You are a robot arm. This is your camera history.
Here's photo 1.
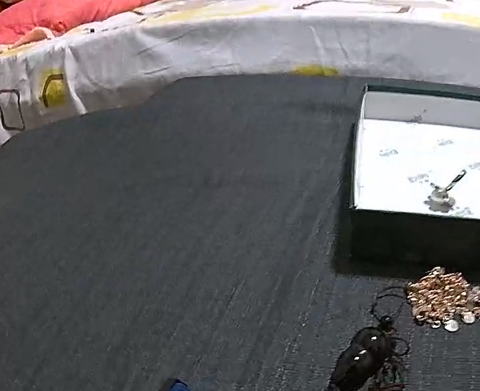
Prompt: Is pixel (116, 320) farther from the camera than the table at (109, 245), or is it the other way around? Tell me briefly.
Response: The table at (109, 245) is more distant.

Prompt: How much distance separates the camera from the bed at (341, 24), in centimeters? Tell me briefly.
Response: Close to 58.0 cm.

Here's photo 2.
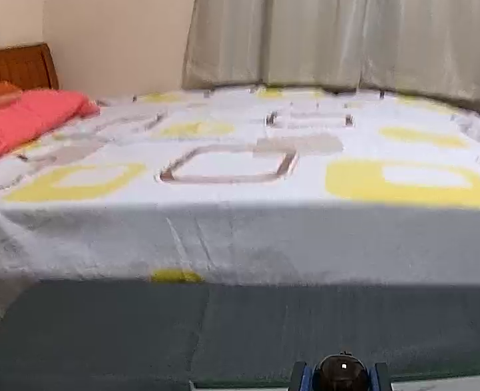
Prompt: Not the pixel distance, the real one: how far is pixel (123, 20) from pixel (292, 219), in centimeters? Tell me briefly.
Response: They're about 181.1 cm apart.

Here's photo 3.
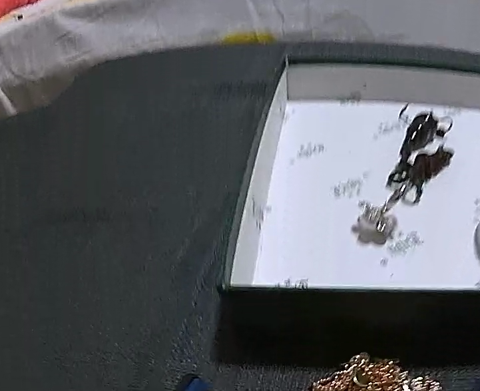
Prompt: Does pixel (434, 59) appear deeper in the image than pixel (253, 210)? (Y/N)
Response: Y

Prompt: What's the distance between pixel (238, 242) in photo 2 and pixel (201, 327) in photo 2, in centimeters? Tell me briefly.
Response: I get 13.1 cm.

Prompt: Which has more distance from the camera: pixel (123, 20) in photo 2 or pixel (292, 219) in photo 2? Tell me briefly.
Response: That's pixel (123, 20) in photo 2.

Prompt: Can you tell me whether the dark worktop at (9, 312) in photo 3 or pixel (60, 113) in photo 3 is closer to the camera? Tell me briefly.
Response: The dark worktop at (9, 312) in photo 3 is the nearer one.

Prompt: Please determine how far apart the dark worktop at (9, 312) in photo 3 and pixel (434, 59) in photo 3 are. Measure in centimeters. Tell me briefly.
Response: I'd say 45.1 cm.

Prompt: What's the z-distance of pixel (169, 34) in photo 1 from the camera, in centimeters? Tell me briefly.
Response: Depth: 68.8 cm.

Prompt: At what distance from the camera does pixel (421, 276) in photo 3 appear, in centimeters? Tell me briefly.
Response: Somewhere near 16.1 cm.

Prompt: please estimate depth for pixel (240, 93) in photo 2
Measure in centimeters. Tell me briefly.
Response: Its depth is about 167.3 cm.

